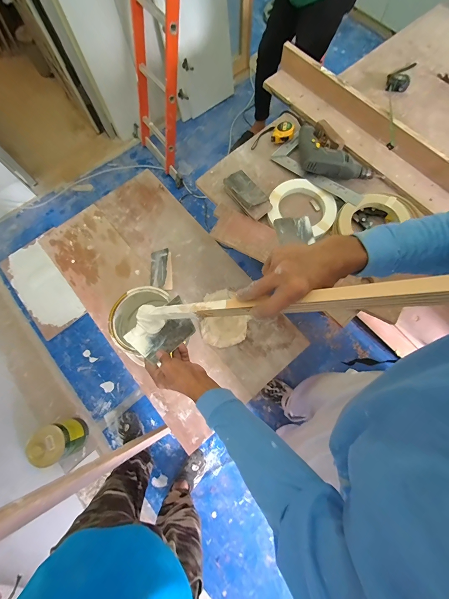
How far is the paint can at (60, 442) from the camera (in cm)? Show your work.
Edges: (26, 458), (87, 425)
Real size across the line of sight ≈ 32.0 cm
Size in pixels = √((87 - 26)² + (458 - 425)²) = 69 px
Focal length ≈ 260 px
Depth = focal length × real size / size in pixels = 260 × 32.0 / 69 = 120.6 cm
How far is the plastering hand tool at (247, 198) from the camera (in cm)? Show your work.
Edges: (229, 175), (265, 215)
Real size across the line of sight ≈ 15.4 cm
Size in pixels = √((265 - 229)² + (215 - 175)²) = 54 px
Depth = focal length × real size / size in pixels = 260 × 15.4 / 54 = 74.1 cm
